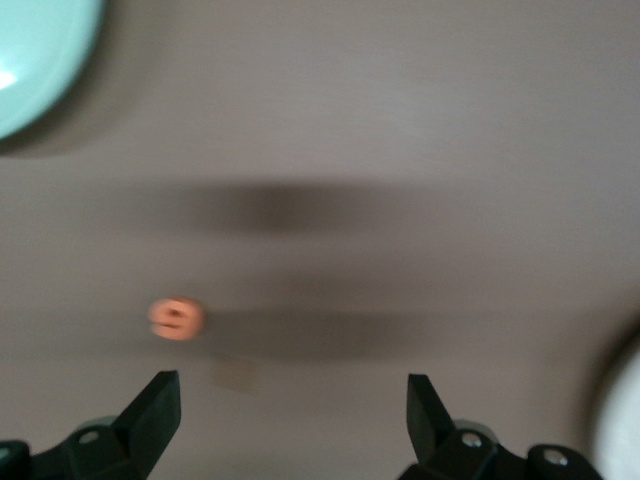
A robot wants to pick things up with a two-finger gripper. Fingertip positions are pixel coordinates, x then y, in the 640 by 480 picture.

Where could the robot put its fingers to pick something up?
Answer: [[174, 282], [184, 348]]

